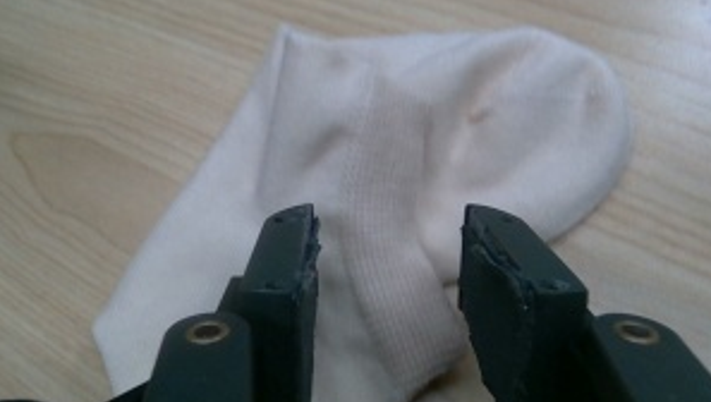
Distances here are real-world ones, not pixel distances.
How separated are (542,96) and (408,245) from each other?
0.212ft

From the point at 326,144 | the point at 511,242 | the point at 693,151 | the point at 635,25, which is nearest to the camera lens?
the point at 511,242

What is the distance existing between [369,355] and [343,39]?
0.329 feet

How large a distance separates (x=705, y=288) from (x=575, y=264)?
0.087 ft

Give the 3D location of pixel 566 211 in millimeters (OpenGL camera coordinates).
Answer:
(50, -3, -123)

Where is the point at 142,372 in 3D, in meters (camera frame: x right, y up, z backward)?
(-0.041, -0.033, -0.098)

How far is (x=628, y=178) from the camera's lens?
12.7 centimetres

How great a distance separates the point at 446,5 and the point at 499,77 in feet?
0.127

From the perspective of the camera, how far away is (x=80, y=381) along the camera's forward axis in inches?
4.50

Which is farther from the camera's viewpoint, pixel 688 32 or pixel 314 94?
pixel 688 32

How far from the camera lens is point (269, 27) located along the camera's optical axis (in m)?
0.166

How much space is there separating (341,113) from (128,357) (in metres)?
0.065

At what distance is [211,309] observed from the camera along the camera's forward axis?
10.2cm

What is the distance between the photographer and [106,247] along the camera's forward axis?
13.1 centimetres

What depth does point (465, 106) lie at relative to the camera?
13.6 centimetres

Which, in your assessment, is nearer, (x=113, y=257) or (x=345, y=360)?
(x=345, y=360)

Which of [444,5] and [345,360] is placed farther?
[444,5]

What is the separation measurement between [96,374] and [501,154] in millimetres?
106

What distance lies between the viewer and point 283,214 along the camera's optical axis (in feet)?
0.290

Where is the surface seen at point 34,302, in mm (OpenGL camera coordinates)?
(-79, -25, -125)

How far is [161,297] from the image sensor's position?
10.5 cm

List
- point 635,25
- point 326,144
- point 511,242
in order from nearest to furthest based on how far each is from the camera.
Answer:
point 511,242
point 326,144
point 635,25

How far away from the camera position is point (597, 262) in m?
0.117
